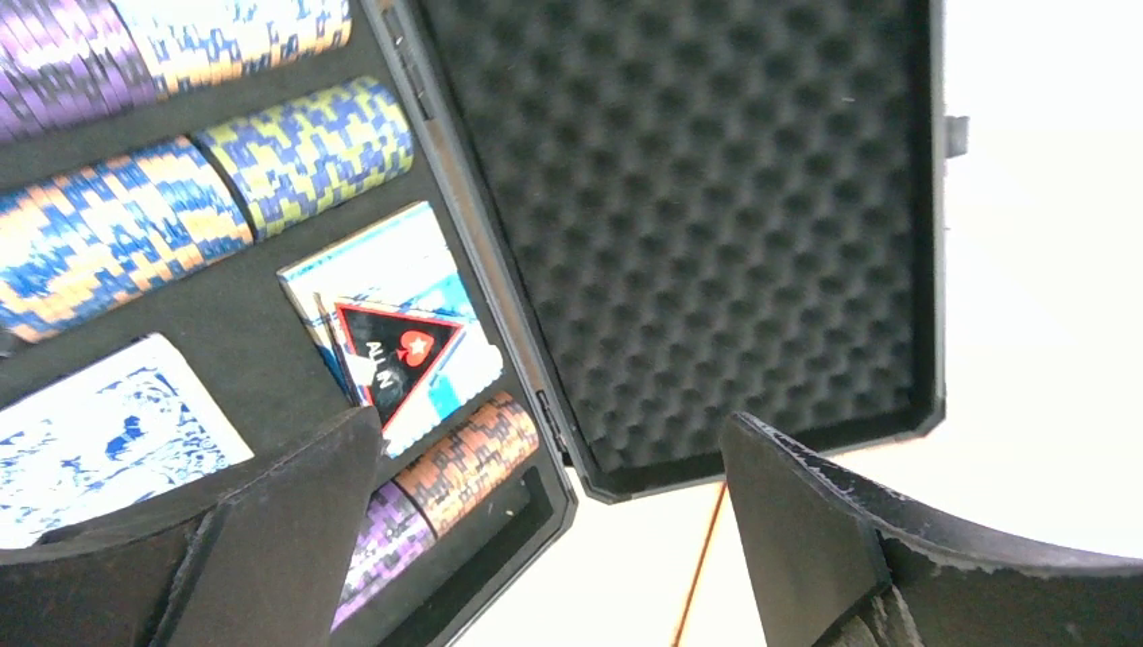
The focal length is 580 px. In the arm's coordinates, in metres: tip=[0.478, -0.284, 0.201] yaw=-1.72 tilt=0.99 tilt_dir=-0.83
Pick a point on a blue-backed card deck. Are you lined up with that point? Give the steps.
Blue-backed card deck: pixel (112, 437)
Going straight down, the gripper lands at: (365, 360)
Error right in the image ≈ -0.078 m
Error up in the image ≈ -0.017 m
Image right, in the arm's axes = (cos(yaw), sin(yaw)) = (cos(-1.72), sin(-1.72)) = (-0.149, -0.989)
Image up, in the arm's axes = (-sin(yaw), cos(yaw)) = (0.989, -0.149)
Move = error right * image right + error up * image up = -0.078 * (-0.149, -0.989) + (-0.017) * (0.989, -0.149) = (-0.005, 0.080) m
New position = tip + move = (0.478, -0.284) + (-0.005, 0.080) = (0.473, -0.204) m
Length of the move = sqrt((-0.005)^2 + 0.080^2) = 0.080 m
Lined up (within 0.02 m)? 0.080 >= 0.02, so no
